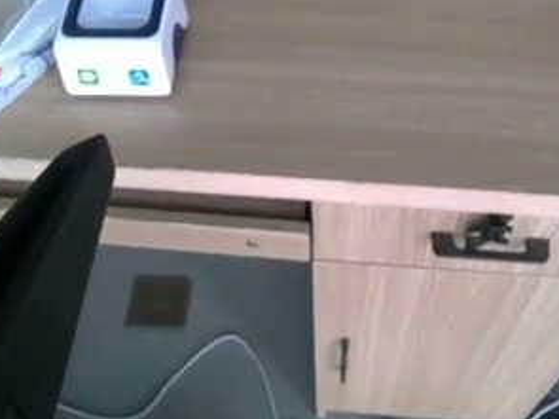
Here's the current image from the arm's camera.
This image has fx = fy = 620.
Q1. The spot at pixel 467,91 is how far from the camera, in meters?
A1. 0.503 m

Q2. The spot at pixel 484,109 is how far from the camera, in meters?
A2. 0.495 m

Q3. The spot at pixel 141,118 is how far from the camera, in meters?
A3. 0.492 m

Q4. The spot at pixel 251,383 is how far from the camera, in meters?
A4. 1.156 m

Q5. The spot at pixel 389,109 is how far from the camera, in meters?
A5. 0.493 m

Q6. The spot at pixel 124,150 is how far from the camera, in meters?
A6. 0.477 m

